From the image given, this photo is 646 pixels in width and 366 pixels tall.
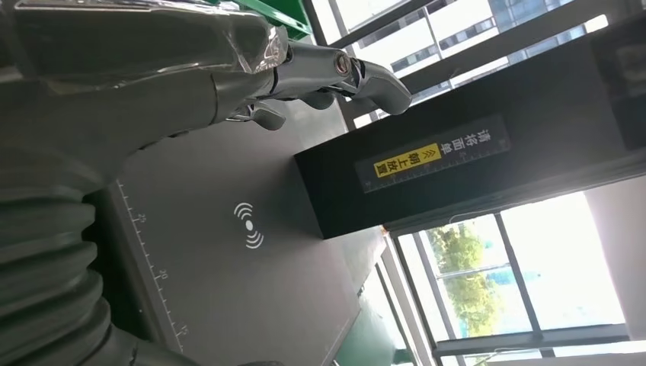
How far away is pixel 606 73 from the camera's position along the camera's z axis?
355 millimetres

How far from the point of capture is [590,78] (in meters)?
0.361

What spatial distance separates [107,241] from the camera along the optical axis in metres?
0.243

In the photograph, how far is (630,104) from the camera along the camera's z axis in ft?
1.148

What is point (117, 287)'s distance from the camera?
0.797 ft
